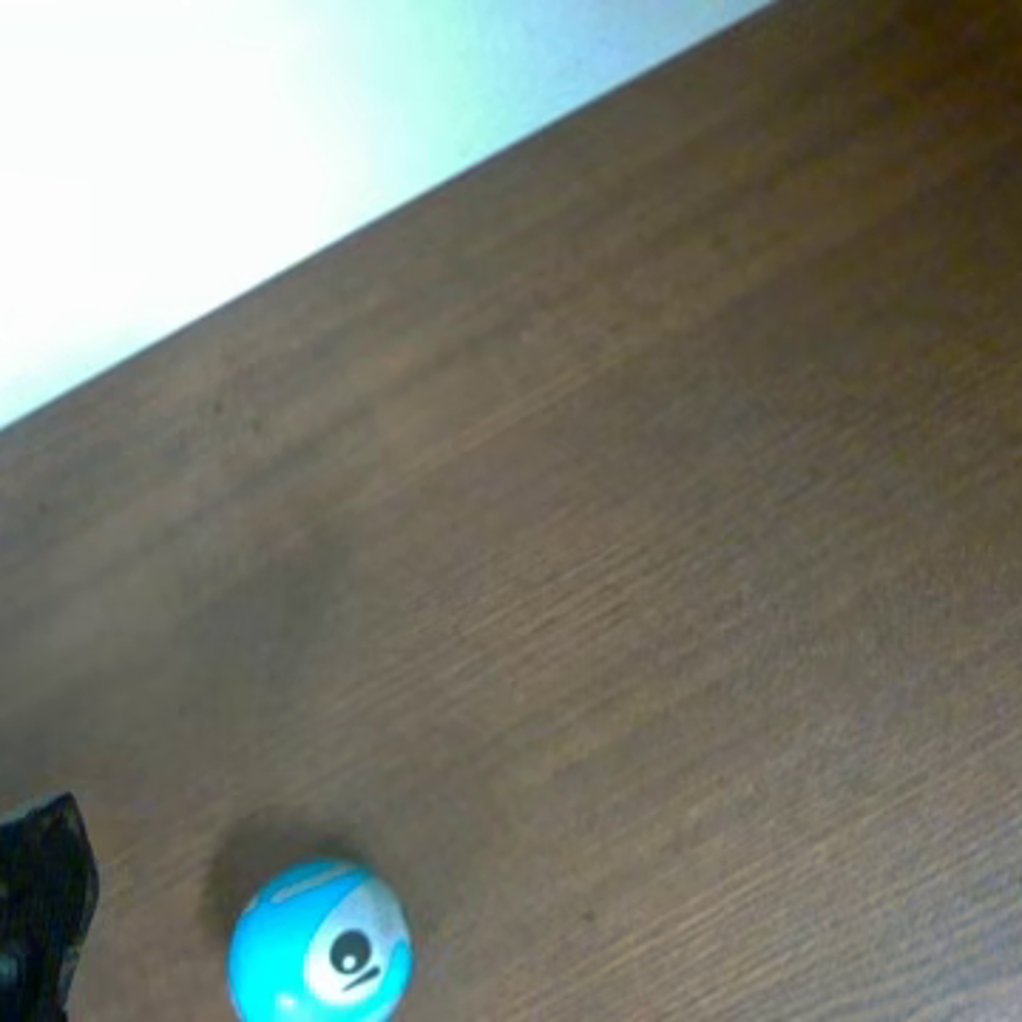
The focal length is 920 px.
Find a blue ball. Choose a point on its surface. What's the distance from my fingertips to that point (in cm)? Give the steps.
Where the fingertips would meet: at (532, 845), depth ≈ 9.5 cm
Blue ball: at (325, 955), depth ≈ 28.1 cm
Forward = object depth - fingertip depth = 28.1 - 9.5 = 18.6 cm
Right of the fingertips ≈ -6.4 cm
Down from the fingertips ≈ 10.2 cm
Straight-line distance = sqrt(forward^2 + right^2 + down^2) = sqrt(18.6^2 + (-6.4)^2 + 10.2^2) = 22.2 cm
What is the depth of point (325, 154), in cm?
43.1
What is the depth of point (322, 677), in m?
0.378
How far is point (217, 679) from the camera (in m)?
0.386
